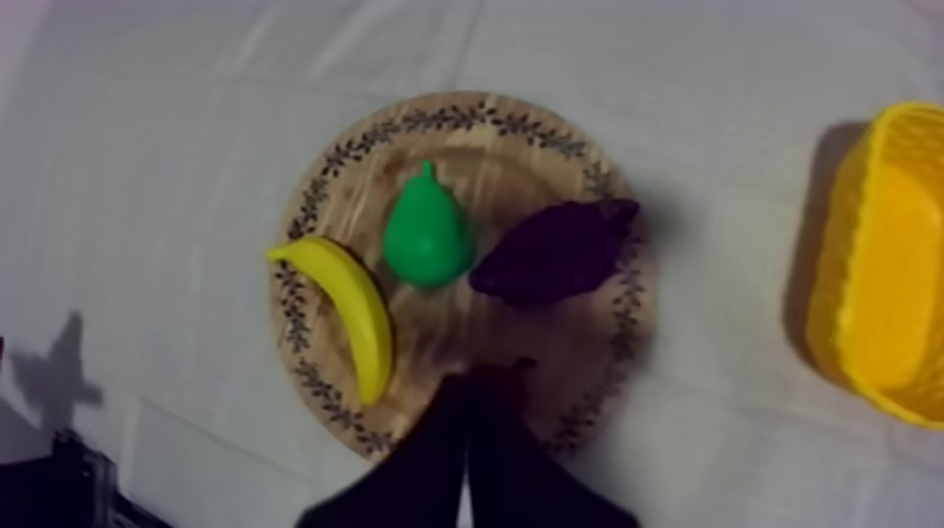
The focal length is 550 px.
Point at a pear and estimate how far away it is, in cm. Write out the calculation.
Location: (427, 231)
Edge pixels: (399, 196), (452, 280)
Size in pixels = sqrt((452 - 399)^2 + (280 - 196)^2) = 99 px
True size: about 7.3 cm
Depth = focal length * true size / size in pixels = 550 * 7.3 / 99 = 40.6 cm
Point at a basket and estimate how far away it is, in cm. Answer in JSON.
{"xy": [885, 302], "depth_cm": 36.6}
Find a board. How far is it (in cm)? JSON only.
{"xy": [464, 134], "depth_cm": 42.5}
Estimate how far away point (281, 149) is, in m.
0.46
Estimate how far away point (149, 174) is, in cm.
48.5
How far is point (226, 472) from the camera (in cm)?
43.7
